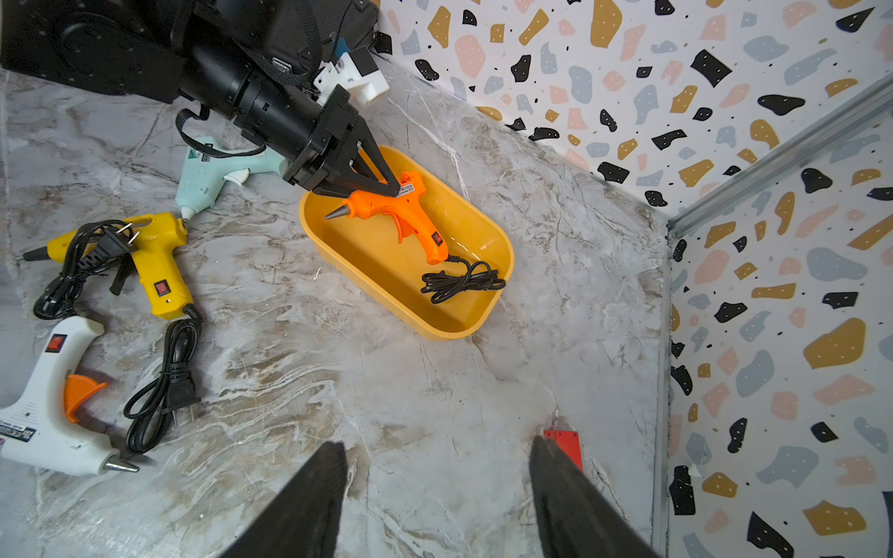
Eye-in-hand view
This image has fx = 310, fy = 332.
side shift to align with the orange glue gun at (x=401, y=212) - 4.7 centimeters left
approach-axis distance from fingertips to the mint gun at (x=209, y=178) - 31.9 centimeters
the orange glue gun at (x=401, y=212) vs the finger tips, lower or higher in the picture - higher
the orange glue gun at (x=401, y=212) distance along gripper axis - 28.8 centimeters
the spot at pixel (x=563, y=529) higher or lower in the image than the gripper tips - lower
